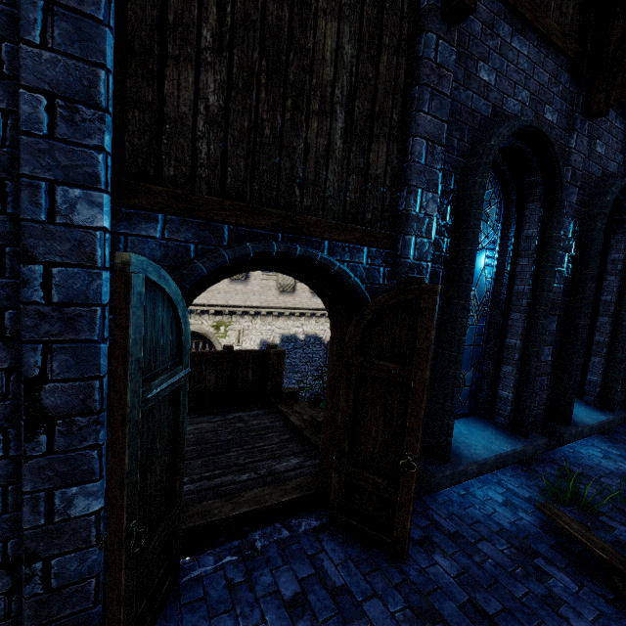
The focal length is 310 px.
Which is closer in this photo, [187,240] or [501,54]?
[187,240]

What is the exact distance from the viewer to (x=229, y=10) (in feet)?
7.59

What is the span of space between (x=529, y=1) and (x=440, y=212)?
9.12 feet

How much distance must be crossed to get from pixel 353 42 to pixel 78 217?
8.98ft

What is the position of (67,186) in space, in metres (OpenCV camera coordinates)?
(-1.49, -0.77, 1.89)

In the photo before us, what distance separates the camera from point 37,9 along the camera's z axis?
1.74m

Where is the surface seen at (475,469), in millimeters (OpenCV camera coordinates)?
(1980, 1908, 3805)

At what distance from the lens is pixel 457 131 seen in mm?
3473

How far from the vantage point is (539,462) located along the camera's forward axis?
5.11 m

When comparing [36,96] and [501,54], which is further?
[501,54]

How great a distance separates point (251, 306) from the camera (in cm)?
2409

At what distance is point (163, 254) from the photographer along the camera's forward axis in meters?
2.33

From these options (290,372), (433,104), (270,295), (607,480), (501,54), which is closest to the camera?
(433,104)

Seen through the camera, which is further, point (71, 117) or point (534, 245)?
point (534, 245)

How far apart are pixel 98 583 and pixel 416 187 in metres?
4.26

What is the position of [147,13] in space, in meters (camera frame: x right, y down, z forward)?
(-1.10, -1.99, 2.08)

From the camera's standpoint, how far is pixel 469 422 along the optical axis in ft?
15.6

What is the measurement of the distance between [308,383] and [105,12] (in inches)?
1080

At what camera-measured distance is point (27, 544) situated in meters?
2.02

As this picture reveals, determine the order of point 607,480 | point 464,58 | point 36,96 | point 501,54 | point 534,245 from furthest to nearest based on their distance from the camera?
point 607,480, point 534,245, point 501,54, point 464,58, point 36,96

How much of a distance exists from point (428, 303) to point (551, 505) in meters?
3.02

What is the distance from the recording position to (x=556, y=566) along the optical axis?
3107 mm

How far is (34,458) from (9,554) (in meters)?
0.68
